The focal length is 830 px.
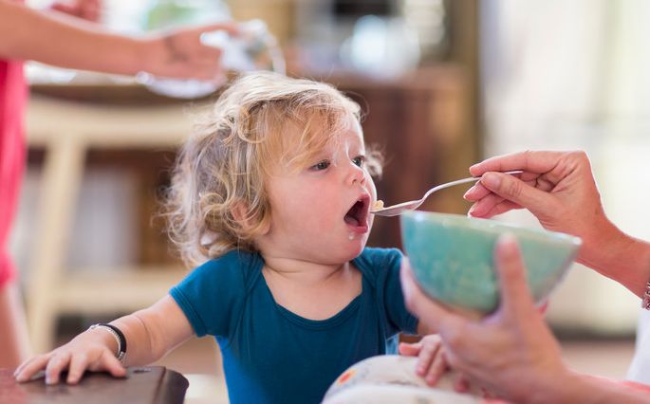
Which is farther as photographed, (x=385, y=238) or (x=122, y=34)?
(x=385, y=238)

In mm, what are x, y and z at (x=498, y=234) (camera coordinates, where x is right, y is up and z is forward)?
(161, -30, 768)

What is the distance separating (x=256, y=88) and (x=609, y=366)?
2351 mm

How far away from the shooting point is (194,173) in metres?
1.32

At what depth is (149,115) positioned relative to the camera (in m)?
2.57

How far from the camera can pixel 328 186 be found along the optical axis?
1187 mm

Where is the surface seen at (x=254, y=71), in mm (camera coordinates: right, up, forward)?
(-137, 255, 1621)

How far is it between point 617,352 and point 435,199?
3.19ft

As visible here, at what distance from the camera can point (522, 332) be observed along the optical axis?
771 mm

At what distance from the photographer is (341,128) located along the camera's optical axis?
4.05 feet

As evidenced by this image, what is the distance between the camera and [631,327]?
3551 mm

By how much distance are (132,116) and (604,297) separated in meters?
2.14

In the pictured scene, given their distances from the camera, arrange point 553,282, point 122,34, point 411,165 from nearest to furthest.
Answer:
point 553,282
point 122,34
point 411,165

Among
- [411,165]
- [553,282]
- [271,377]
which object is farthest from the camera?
[411,165]

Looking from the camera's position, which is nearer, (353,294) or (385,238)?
(353,294)

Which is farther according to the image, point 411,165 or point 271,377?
point 411,165

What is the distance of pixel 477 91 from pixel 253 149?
2617mm

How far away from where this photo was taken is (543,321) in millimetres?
796

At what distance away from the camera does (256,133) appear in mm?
1228

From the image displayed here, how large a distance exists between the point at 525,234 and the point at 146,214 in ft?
10.2

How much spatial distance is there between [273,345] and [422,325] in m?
0.22

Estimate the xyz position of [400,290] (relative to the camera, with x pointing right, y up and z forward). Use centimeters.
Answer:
(11, -13, 122)

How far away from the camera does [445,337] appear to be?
82 centimetres
